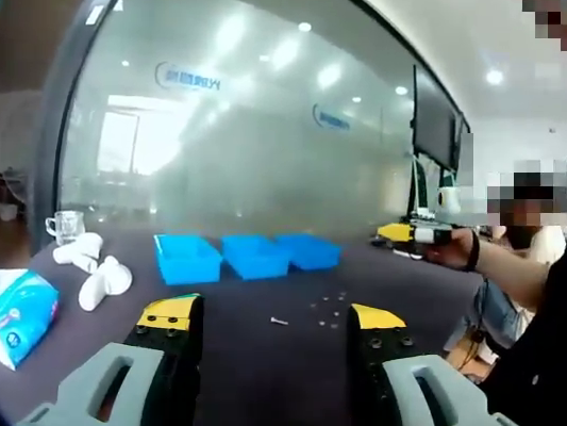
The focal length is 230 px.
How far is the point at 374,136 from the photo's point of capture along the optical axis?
114.2 centimetres

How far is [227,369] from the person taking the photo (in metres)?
0.20

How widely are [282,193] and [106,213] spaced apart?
64.3 centimetres

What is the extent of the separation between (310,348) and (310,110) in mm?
877

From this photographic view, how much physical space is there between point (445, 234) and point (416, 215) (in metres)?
0.57

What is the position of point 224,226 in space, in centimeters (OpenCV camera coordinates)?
(-20.5, 4.7, 77.3)

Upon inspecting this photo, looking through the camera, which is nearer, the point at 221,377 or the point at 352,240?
the point at 221,377

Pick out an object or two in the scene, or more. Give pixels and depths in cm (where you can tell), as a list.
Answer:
- seated person [560, 342]
- glass cup [61, 225]
- tissue pack [11, 315]
- loose screw [278, 321]: 30.8 cm
- dark table [250, 353]: 22.9 cm

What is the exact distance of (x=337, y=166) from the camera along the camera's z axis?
1013mm

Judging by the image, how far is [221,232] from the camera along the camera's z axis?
770 mm

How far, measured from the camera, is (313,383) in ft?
0.61

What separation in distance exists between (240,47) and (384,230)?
78.8cm

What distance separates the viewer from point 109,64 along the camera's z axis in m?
0.44

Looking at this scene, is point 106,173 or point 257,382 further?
point 106,173

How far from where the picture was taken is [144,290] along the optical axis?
31.0 centimetres

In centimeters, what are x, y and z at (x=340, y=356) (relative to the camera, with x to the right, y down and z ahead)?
(7.3, 18.0, 23.6)

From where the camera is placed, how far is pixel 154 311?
0.08m

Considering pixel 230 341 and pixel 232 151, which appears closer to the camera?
pixel 230 341
